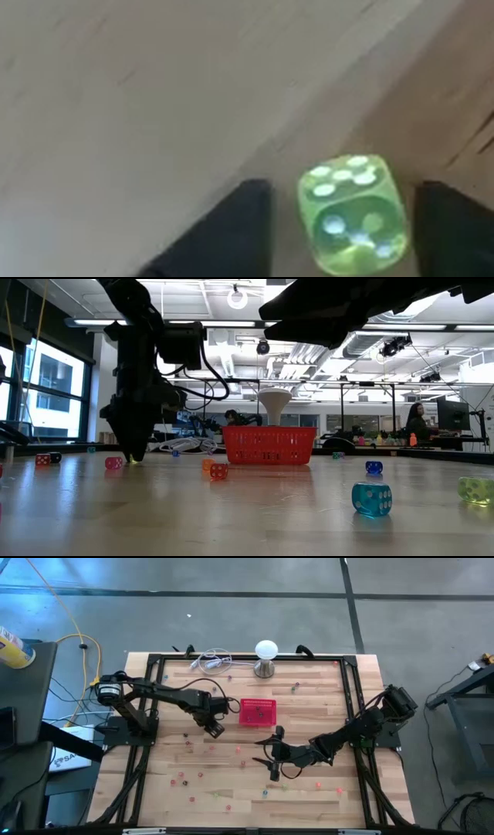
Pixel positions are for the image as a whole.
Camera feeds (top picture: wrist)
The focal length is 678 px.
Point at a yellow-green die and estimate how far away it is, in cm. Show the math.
Pixel: (350, 217)
Opposite edges: (337, 159), (371, 273)
Apparent span = √((371 - 337)² + (273 - 159)²) = 119 px
Physical span ≈ 1.8 cm
Depth = focal length · physical span / apparent span = 678 · 1.8 / 119 = 10.3 cm
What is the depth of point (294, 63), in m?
0.103
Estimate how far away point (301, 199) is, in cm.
10.7
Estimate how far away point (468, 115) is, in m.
0.109
